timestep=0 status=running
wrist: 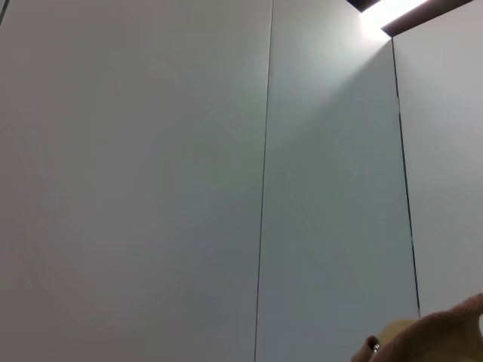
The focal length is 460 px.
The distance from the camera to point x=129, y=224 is 53.9 cm.
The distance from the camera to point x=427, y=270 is 86.9 cm.
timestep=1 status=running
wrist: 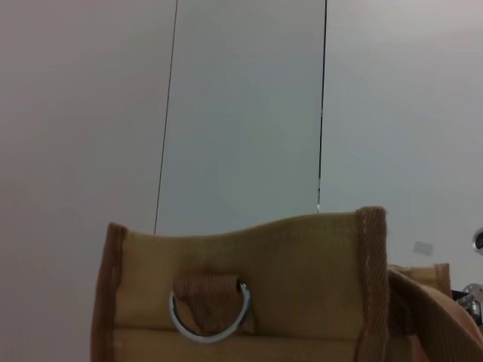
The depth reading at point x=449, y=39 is 80.8 cm.
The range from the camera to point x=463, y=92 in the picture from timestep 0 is 94.2 cm.
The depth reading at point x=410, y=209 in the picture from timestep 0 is 94.2 cm.
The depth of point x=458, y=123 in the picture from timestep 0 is 92.8 cm.
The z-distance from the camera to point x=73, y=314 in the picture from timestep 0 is 46.8 cm.
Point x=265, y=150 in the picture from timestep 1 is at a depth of 80.5 cm.
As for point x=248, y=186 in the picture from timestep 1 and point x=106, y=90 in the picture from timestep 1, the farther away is point x=248, y=186 in the picture from timestep 1.
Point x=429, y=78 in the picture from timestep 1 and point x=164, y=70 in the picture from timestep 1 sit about 47.3 cm from each other.
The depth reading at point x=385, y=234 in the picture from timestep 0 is 87.2 cm.
